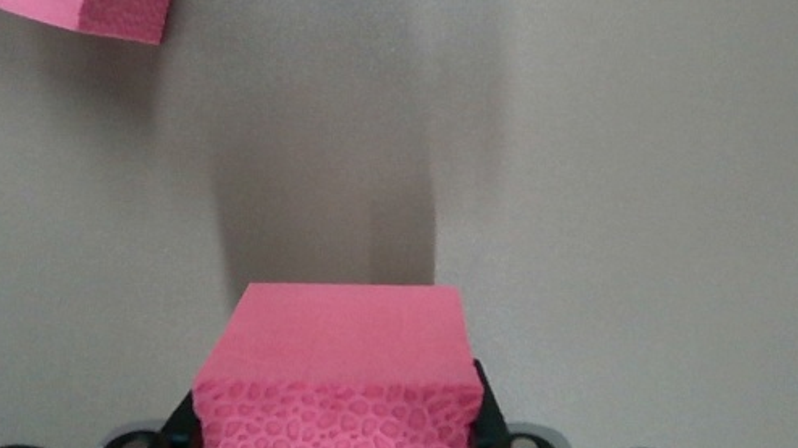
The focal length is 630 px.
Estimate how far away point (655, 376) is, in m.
0.22
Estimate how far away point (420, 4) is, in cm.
19.5
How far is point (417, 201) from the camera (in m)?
0.20
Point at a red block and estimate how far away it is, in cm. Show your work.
Pixel: (336, 429)
Endpoints: (201, 420), (474, 420)
Size in the image = 474 − 201 = 273 px
Actual size ≈ 5.4 cm
Distance from the camera = focal length × actual size / size in the image = 630 × 5.4 / 273 = 12.5 cm
